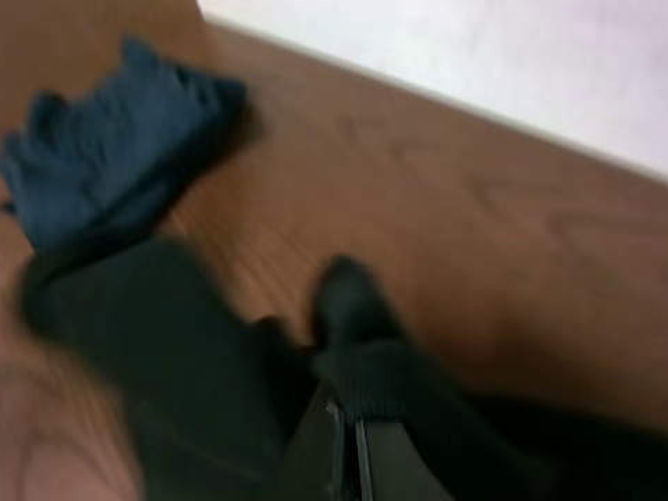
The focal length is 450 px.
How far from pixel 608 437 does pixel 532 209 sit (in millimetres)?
215

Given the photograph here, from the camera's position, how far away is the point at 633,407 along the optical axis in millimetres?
308

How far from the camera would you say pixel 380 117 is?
0.57 meters

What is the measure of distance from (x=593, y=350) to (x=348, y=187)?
0.939 ft

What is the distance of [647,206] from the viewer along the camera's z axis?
404 millimetres

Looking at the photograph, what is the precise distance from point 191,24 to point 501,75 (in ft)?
2.12

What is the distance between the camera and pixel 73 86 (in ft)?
2.73

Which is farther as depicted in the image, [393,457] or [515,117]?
[515,117]

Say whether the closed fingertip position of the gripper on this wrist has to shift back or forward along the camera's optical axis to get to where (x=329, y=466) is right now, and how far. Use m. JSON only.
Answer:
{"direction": "back", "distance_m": 0.034}

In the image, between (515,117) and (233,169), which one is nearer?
(515,117)

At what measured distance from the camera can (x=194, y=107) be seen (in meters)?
0.52

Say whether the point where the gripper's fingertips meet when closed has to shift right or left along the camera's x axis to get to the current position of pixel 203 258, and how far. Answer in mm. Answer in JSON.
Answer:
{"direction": "left", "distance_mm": 141}

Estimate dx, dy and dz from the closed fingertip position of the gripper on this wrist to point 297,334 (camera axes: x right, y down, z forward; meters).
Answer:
(-0.035, 0.040, 0.307)

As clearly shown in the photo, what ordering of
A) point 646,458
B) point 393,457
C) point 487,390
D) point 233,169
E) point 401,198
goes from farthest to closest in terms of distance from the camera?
point 233,169 → point 401,198 → point 487,390 → point 646,458 → point 393,457

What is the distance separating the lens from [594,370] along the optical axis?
32.9 centimetres

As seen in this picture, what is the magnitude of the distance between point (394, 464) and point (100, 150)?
0.63 meters

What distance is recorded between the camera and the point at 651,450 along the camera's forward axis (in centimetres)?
28.2

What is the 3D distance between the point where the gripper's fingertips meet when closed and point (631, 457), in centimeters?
27.9

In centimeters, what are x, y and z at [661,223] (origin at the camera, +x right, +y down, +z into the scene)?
(29.2, -2.4, 39.1)

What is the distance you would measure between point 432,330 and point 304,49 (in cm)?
53.1

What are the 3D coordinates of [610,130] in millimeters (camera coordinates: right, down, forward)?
(271, -118, 432)

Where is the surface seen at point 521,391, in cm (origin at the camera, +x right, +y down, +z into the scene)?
(13.9, 10.5, 33.1)

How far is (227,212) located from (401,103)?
0.26 meters

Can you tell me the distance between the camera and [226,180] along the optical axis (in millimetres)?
557

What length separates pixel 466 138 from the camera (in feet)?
1.68

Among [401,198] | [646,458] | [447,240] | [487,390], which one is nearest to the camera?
[646,458]

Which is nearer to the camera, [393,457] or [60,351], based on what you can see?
[393,457]
